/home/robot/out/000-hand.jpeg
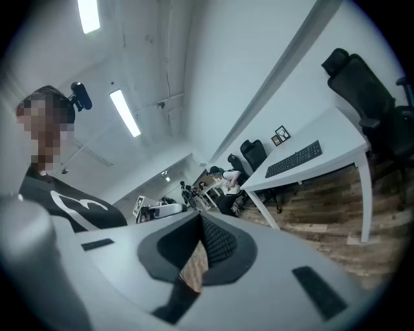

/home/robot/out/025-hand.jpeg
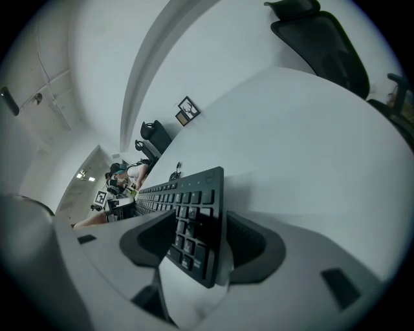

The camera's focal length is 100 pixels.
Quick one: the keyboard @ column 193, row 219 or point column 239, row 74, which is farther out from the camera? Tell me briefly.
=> Point column 239, row 74 is further away.
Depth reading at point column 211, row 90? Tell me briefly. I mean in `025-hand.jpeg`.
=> Maybe 0.66 m.
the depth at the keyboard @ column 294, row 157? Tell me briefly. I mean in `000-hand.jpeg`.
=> Roughly 0.49 m.
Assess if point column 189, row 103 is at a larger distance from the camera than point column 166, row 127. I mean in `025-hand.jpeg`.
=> no
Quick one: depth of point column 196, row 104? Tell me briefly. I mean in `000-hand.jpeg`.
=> Approximately 2.02 m.
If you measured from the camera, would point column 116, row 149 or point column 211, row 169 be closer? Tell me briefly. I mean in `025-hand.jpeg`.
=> The nearer one is point column 211, row 169.
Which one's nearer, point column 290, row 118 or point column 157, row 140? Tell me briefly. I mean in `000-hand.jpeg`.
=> Point column 290, row 118.
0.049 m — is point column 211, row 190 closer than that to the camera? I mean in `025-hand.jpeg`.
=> no
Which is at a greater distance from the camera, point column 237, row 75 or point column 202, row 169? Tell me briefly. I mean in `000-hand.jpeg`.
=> Point column 202, row 169, it's more distant.
